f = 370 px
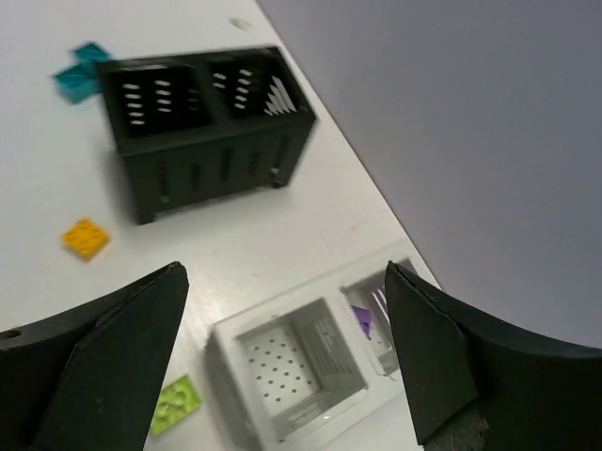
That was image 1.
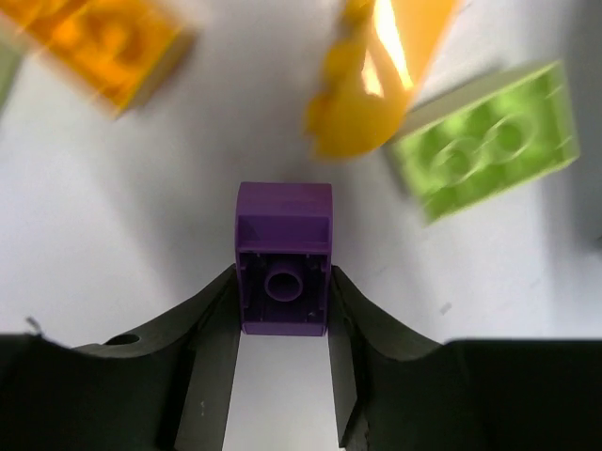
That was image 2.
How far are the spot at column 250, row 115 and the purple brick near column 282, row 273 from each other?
Just about 5.6 cm.

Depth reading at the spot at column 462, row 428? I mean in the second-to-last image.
It's 8.1 cm away.

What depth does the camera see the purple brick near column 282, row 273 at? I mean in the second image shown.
I'd estimate 12.5 cm.

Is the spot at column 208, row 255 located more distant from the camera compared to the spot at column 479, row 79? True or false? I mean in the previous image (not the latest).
true

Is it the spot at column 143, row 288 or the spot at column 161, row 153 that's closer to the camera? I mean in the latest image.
The spot at column 161, row 153, I think.

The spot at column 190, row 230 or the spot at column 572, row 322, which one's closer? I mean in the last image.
It looks like the spot at column 190, row 230 is nearer.

